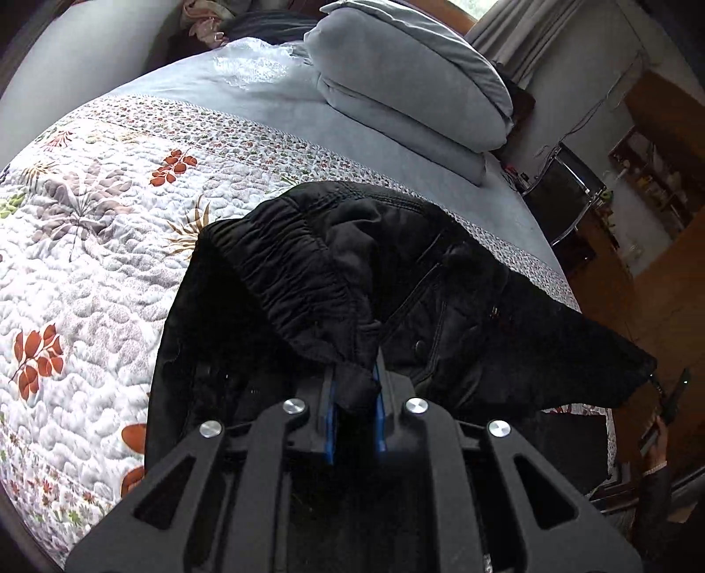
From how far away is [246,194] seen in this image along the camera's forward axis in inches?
14.13

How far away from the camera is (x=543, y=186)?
144.3 centimetres

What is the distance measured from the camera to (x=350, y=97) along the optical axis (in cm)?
67.5

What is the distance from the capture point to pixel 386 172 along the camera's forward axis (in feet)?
1.95

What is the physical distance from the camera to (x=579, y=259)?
55.34 inches

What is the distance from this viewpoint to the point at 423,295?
0.558ft

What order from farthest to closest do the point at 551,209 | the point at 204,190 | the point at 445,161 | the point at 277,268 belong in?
the point at 551,209, the point at 445,161, the point at 204,190, the point at 277,268

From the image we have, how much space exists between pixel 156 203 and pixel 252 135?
27.3 centimetres

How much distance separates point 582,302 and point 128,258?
7.659 ft

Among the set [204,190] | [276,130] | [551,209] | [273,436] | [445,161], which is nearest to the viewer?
[273,436]

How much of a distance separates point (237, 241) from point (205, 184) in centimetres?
29.7

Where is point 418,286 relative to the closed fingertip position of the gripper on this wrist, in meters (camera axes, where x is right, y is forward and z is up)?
(0.042, 0.037, 0.038)

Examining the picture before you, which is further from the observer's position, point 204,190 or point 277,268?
point 204,190

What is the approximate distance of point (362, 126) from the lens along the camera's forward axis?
0.71m

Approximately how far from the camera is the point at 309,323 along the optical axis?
0.378ft

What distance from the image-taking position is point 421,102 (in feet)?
2.11

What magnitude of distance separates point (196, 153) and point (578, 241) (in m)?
2.14

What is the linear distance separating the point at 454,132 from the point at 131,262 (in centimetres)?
89.0

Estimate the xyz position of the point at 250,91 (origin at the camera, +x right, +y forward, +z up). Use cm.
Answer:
(-27.3, 54.6, 54.0)

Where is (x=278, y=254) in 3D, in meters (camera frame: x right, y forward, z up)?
(-0.034, 0.121, 0.017)

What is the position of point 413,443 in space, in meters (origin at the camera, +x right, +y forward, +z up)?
(0.017, 0.064, -0.041)

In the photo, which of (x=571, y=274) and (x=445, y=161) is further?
(x=571, y=274)

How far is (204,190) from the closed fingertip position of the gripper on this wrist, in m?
0.34

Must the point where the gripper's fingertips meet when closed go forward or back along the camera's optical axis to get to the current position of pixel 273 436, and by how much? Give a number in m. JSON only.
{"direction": "back", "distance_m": 0.069}

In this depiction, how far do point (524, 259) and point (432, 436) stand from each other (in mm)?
776

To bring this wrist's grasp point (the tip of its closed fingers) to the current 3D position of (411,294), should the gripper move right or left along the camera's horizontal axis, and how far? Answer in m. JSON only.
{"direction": "right", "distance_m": 0.037}

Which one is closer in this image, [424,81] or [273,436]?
[273,436]
